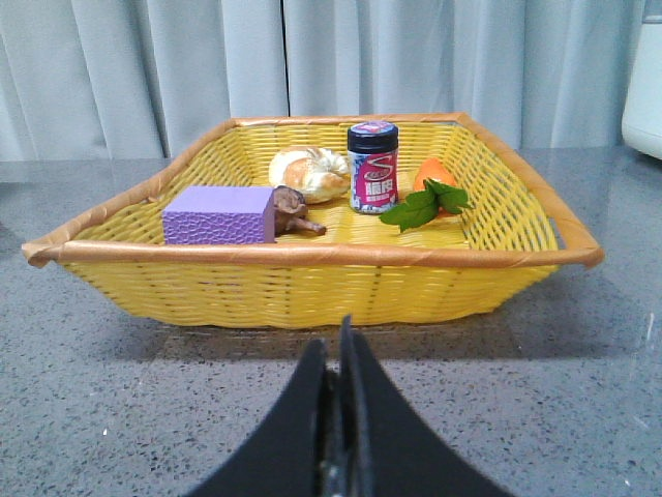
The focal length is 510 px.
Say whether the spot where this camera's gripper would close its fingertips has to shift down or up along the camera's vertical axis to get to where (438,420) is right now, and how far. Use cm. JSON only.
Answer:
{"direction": "down", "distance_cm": 5.4}

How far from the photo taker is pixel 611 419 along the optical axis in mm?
237

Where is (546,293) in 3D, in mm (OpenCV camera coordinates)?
(149, 39, 348)

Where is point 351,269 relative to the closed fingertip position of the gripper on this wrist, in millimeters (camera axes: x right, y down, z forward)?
(9, -15, 136)

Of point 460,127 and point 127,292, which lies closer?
point 127,292

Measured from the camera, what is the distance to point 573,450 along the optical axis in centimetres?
22.1

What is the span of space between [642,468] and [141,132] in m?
0.738

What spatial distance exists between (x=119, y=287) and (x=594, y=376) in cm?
25.3

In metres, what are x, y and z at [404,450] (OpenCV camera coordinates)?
(0.011, 0.029, 0.070)

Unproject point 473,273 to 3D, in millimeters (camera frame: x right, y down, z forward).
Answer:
(73, 19, 255)

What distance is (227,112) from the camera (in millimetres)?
768

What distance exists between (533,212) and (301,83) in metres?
0.488

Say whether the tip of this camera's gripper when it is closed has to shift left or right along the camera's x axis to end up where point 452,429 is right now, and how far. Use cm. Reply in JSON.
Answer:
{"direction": "right", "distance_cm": 5.4}

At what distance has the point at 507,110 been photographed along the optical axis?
72.6cm

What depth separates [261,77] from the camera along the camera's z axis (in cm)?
72.8

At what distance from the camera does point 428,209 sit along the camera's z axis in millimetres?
442

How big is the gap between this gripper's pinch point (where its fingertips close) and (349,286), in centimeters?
14.5

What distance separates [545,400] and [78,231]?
0.882ft

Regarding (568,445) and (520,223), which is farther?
(520,223)

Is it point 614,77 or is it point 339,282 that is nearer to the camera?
point 339,282

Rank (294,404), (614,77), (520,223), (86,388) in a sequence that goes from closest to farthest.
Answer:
1. (294,404)
2. (86,388)
3. (520,223)
4. (614,77)

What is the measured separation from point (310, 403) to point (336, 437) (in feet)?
0.047

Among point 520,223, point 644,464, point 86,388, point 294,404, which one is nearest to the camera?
point 294,404

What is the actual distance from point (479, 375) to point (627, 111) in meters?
0.527

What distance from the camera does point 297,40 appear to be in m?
0.707

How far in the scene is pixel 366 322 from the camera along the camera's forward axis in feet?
0.952

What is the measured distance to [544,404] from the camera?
24.8 centimetres
